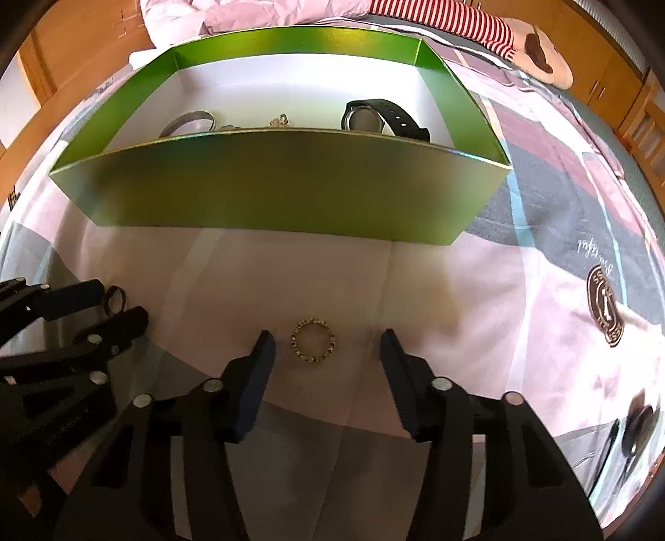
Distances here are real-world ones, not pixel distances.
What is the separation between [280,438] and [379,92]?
302mm

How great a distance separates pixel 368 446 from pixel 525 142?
1.122 feet

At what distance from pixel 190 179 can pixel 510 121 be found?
0.36m

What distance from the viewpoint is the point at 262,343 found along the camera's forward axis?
103 mm

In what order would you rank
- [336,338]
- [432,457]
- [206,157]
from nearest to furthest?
[432,457]
[206,157]
[336,338]

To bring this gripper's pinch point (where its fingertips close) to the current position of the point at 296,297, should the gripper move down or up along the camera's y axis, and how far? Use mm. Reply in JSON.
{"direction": "up", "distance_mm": 23}

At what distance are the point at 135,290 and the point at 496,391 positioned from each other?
0.22 meters

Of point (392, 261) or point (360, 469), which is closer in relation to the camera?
point (360, 469)

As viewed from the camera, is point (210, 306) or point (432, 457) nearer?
point (432, 457)

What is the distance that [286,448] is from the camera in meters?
0.10

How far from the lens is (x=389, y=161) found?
0.301 ft

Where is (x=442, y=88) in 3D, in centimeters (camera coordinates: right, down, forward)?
(8.5, -13.7, 14.1)

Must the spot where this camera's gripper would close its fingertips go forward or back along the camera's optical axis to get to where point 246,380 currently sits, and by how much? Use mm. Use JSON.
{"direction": "back", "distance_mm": 50}

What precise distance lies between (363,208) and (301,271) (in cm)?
4.6

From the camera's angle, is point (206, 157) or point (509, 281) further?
point (509, 281)

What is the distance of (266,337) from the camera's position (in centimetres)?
10.8

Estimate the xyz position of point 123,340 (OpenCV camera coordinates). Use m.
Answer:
(-0.105, 0.035, 0.097)

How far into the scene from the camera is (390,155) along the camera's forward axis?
0.09 meters

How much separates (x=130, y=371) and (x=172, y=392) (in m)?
0.03

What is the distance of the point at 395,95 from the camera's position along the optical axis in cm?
21.8

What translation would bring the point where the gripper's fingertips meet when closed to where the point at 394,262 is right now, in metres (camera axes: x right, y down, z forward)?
(0.036, -0.042, 0.012)

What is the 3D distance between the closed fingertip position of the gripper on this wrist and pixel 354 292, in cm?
2.9

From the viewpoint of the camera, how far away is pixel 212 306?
0.13m

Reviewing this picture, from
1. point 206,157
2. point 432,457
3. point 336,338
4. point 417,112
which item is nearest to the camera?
point 432,457

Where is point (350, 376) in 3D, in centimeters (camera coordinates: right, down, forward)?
(1.1, 5.0, 11.6)

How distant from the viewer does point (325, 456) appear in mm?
99

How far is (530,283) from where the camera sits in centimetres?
13.5
